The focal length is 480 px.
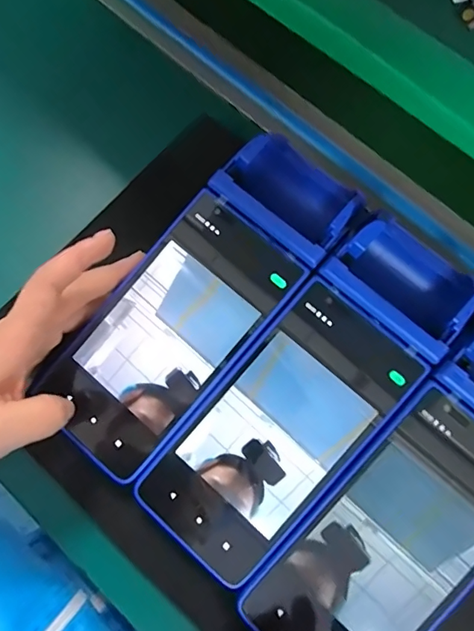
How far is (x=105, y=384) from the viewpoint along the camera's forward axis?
274 mm

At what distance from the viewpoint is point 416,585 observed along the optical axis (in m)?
0.260

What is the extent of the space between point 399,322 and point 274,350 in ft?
0.228

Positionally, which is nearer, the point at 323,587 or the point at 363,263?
the point at 323,587

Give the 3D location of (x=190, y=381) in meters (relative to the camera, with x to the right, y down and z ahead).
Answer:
(-0.028, 0.038, 0.272)

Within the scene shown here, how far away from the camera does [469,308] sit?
0.888ft

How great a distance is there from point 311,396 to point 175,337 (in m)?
0.083

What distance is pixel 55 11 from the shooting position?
1.300 feet

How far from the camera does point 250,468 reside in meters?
0.267

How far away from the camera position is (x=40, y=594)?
0.254 metres

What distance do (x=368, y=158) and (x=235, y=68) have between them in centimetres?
13.6

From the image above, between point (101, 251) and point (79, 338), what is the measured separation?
6.0 cm

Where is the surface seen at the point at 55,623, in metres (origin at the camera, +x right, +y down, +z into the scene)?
(-0.097, 0.163, 0.248)

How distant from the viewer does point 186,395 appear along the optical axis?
0.893 feet

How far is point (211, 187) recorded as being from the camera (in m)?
0.278

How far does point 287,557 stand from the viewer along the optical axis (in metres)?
0.261

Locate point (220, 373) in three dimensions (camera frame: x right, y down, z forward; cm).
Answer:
(-1.1, 3.3, 27.2)

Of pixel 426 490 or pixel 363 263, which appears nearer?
pixel 426 490

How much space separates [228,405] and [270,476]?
0.146 feet
